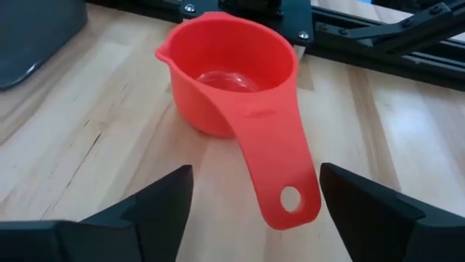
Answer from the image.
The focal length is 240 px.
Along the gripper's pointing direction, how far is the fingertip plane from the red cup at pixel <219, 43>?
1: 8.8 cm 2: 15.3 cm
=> 1
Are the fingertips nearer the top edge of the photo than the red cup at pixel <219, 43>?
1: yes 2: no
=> 2
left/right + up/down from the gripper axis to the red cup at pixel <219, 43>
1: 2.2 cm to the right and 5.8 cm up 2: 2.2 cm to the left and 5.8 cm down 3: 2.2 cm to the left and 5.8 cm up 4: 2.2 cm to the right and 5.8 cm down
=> 3
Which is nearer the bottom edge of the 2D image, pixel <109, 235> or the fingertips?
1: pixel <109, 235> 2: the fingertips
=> 1
